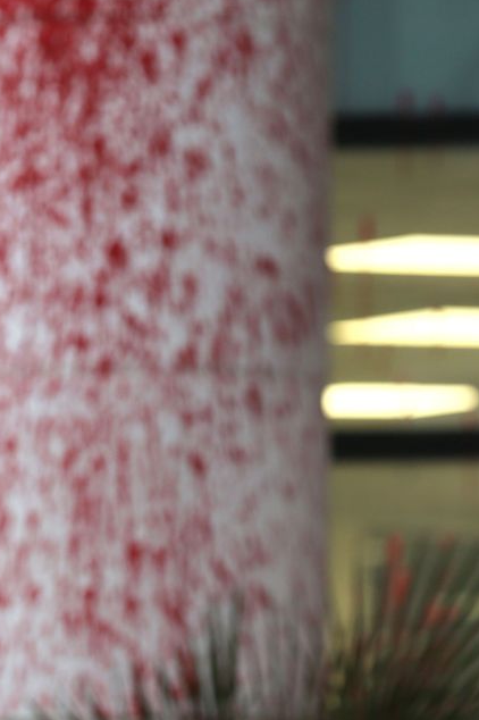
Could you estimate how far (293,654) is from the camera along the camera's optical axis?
15.3 meters

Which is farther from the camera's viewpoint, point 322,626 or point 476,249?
point 476,249

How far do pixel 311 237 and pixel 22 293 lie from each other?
3.48 feet

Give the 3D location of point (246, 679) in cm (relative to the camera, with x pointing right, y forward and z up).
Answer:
(2, 1602, -84)

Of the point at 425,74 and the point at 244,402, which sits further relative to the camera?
the point at 425,74

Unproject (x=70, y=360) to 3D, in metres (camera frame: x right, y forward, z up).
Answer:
(-0.45, 16.39, 0.00)

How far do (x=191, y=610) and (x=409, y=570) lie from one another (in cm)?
157

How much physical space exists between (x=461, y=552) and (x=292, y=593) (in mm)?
6213

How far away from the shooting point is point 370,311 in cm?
2403

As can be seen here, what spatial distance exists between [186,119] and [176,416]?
2.66 ft

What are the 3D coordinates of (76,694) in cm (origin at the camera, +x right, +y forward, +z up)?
(-43, 1618, -89)

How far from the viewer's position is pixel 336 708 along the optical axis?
14.5m

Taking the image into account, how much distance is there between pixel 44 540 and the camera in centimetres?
1631

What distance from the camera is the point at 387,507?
23.9m

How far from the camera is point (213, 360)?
54.3 feet

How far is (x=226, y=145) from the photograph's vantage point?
54.5 feet

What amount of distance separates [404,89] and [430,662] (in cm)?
997

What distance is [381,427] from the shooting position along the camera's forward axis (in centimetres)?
2398

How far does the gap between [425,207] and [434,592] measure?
9823 mm

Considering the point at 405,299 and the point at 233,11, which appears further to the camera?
the point at 405,299

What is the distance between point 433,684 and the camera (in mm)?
14290
